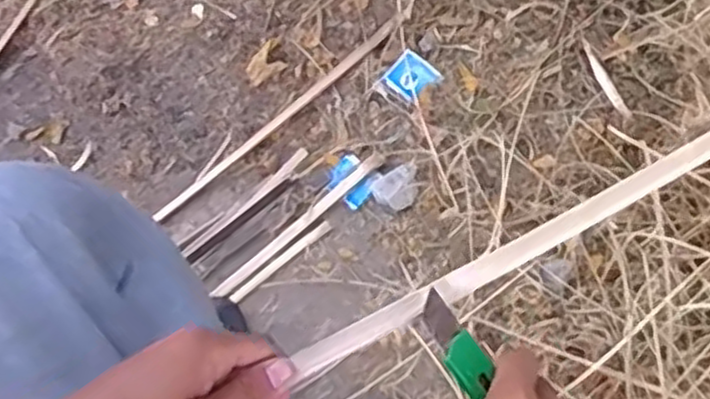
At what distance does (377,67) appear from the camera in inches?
40.52

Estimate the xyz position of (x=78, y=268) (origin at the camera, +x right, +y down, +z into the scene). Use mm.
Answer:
(-172, 43, 484)

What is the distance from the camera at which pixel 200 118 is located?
3.508 ft

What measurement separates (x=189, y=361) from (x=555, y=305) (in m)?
0.567

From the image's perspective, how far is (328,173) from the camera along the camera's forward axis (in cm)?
100.2

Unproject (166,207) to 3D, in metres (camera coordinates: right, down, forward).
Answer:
(-0.249, 0.010, 1.016)

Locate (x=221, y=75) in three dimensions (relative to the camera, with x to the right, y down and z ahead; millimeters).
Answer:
(-191, -180, 1085)

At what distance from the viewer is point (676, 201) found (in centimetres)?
84.6

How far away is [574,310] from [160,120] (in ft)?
2.068

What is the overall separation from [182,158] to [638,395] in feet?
2.189

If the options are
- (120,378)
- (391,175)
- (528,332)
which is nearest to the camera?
(120,378)

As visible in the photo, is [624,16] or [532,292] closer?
[532,292]

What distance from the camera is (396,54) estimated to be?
102.6 cm

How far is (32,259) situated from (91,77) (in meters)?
0.707

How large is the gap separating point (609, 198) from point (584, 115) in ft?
1.783

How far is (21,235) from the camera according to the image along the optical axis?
18.90 inches

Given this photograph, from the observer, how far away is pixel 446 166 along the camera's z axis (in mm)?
963

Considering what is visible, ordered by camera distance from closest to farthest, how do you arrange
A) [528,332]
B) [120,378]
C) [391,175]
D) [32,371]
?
1. [120,378]
2. [32,371]
3. [528,332]
4. [391,175]

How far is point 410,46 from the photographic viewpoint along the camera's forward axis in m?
1.026

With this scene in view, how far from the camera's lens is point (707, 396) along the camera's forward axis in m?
0.751

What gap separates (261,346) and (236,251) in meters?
0.562

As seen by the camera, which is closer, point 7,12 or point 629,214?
point 629,214

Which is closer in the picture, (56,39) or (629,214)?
(629,214)
